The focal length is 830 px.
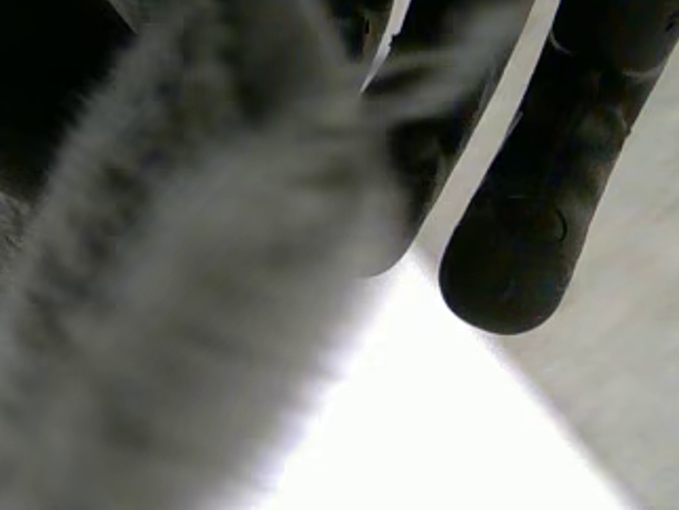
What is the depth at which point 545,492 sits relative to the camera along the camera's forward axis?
0.630m

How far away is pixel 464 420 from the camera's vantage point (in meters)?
0.640

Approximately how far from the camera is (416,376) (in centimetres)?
64.3

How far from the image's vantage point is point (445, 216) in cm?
74.2

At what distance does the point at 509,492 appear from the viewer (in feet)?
1.991

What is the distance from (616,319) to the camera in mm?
680

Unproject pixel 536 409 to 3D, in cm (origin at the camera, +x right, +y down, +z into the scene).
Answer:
(16.1, 12.9, 69.7)

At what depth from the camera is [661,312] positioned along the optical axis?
66.2cm

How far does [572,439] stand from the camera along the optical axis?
708 mm

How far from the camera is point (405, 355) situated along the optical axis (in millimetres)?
641

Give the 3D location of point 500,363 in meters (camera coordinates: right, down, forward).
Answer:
(0.134, 0.092, 0.711)
